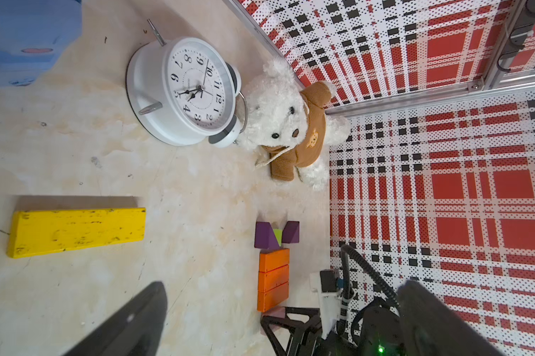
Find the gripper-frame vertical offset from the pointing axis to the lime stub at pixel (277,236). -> It's 9.4 in down in the gripper's frame.
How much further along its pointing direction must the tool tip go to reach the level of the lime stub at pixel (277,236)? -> I'd say 11.1 in.
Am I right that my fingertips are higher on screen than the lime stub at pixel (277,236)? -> No.
